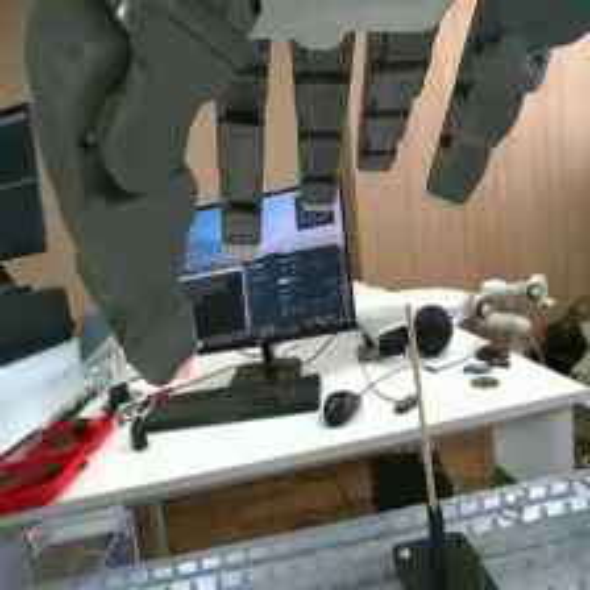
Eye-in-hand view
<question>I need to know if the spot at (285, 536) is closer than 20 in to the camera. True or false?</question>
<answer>true</answer>
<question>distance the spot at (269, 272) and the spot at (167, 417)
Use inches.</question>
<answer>about 15.4 in</answer>
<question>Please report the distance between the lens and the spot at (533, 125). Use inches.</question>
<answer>about 108.2 in</answer>
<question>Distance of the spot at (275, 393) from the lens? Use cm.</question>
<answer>about 88.2 cm</answer>
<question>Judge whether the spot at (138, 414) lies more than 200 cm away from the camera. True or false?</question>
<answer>false</answer>
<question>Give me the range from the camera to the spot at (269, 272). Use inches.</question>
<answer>about 40.4 in</answer>
